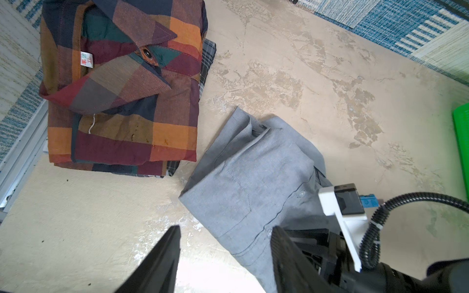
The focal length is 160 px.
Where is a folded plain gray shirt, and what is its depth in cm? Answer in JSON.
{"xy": [253, 177], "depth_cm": 28.4}
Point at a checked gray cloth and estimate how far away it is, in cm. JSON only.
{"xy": [209, 58], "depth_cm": 33.3}
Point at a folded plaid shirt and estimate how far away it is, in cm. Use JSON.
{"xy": [121, 101], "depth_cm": 22.1}
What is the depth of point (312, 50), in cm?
43.2
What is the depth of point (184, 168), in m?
0.30
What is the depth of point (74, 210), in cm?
25.4
